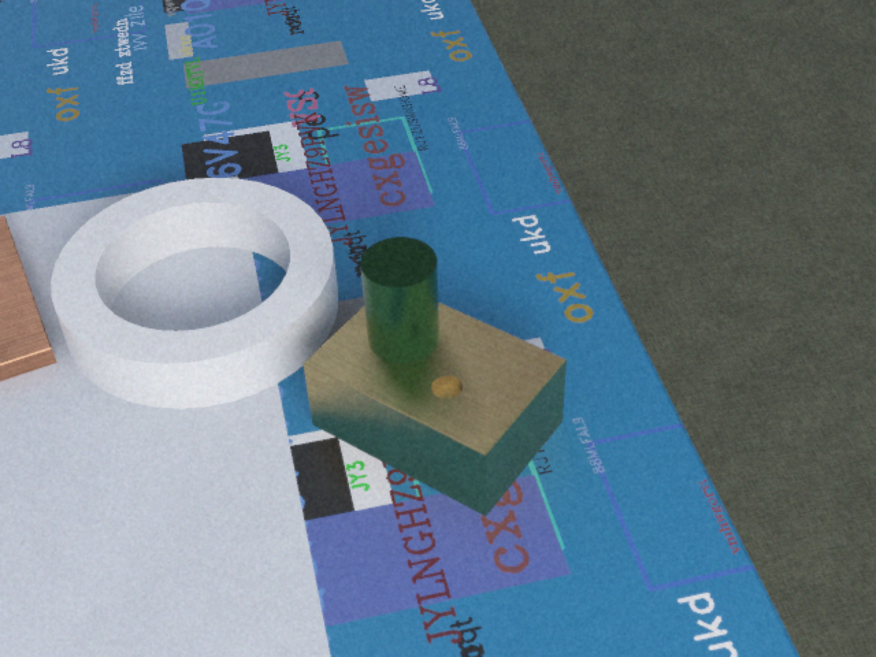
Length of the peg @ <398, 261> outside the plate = 3.5 centimeters
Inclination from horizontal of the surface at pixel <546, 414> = 90°
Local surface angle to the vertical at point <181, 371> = 0°
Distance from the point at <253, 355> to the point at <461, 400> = 8.5 centimeters
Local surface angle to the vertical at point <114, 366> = 0°
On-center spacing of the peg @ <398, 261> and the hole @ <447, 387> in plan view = 2.9 centimeters
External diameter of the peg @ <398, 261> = 2.6 centimeters
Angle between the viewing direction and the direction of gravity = 46°
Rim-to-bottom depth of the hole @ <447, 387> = 0.4 centimeters
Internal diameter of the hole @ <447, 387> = 1.1 centimeters
